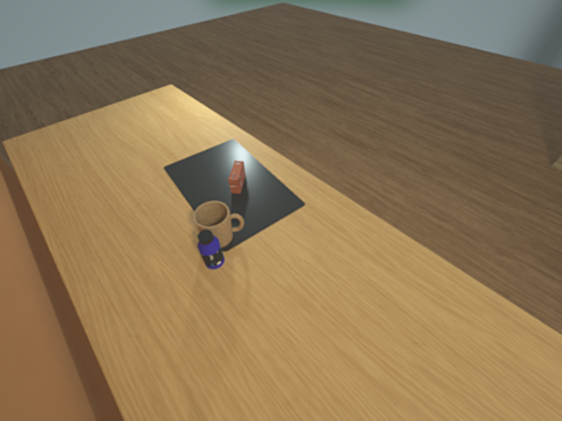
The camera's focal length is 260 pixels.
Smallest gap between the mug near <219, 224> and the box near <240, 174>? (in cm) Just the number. 11.4
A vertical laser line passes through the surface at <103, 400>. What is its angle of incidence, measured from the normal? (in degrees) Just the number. 90
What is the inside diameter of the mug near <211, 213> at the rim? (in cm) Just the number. 7.1
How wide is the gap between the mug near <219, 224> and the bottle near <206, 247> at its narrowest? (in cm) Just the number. 0.6
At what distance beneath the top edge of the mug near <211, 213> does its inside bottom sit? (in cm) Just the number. 8.4
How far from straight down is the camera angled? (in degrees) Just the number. 41
